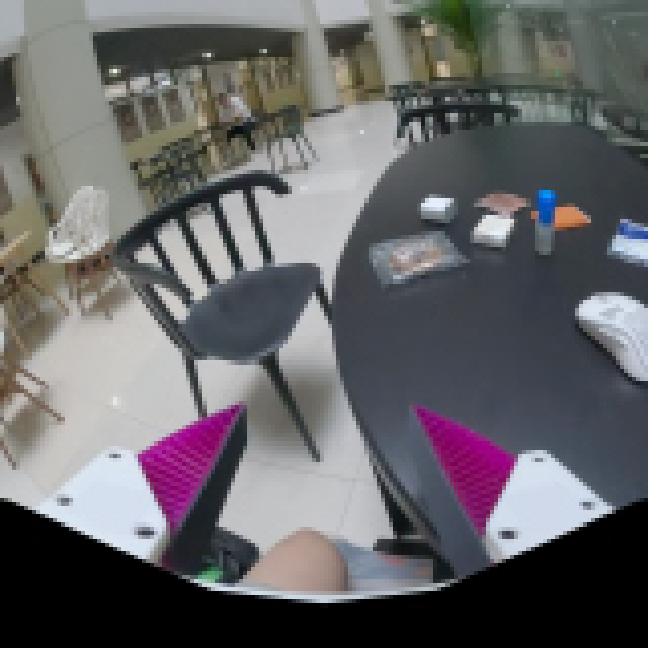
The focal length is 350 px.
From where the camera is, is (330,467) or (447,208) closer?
(447,208)

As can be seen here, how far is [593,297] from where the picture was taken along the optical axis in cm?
28.3

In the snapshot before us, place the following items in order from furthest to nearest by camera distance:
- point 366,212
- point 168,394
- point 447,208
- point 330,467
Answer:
point 168,394 → point 330,467 → point 366,212 → point 447,208

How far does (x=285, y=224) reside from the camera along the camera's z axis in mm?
2822

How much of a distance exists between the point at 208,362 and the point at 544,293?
157.1cm

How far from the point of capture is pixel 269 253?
1.18 m

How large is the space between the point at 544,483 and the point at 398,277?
1.153ft

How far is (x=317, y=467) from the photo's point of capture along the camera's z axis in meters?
1.13

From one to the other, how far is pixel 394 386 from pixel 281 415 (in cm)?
110.6

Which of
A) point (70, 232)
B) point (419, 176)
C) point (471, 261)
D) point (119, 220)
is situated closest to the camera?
point (471, 261)

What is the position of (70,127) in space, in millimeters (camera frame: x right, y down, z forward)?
(-2360, -1712, 2229)

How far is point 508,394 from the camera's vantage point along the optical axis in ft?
0.86

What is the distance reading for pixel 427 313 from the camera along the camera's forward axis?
0.37 meters

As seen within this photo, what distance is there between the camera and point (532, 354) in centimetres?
28.3

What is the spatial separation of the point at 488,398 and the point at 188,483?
244 millimetres

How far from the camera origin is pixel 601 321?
9.90 inches

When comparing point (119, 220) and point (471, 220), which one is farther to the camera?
point (119, 220)

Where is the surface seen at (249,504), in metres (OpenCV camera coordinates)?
(-0.247, 0.613, 1.063)

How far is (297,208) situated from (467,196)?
2.65 metres

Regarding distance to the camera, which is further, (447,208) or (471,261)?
(447,208)

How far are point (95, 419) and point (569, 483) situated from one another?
6.495ft

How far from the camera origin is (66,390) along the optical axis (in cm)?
176.0

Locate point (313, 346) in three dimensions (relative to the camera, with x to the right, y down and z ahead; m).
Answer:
(-0.046, 0.103, 1.622)
